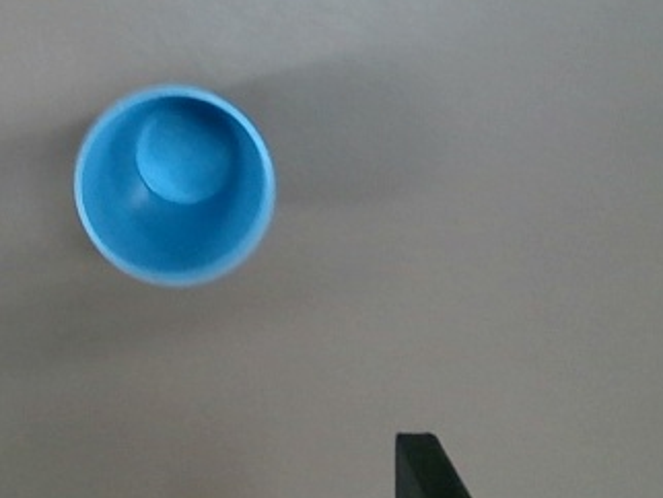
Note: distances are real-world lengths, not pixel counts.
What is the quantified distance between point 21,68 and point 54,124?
35 millimetres

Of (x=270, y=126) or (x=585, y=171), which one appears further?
(x=585, y=171)

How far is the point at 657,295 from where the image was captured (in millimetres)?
488

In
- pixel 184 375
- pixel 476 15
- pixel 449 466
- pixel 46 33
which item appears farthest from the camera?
pixel 184 375

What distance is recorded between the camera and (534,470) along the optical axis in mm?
506

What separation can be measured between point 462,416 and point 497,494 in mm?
55

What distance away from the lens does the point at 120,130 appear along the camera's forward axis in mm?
394

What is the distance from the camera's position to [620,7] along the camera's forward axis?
0.442m

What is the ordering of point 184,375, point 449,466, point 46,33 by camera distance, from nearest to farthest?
point 449,466 < point 46,33 < point 184,375

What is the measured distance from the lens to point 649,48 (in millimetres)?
450

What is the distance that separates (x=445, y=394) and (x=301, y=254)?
0.119 metres

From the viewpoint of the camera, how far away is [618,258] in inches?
18.85

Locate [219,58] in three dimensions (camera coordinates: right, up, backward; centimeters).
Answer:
(-6.0, 10.3, -41.9)

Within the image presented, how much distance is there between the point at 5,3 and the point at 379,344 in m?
0.282

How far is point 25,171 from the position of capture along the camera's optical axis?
419mm

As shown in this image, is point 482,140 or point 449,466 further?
point 482,140

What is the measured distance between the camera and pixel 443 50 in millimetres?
434

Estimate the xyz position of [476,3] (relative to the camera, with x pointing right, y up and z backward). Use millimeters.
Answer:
(77, 133, -430)

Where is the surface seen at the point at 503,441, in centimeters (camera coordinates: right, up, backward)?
(9.8, -11.1, -49.9)

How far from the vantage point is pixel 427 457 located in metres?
0.143

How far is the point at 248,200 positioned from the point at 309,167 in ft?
0.195

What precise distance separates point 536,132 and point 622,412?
0.576 ft

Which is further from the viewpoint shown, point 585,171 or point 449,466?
point 585,171
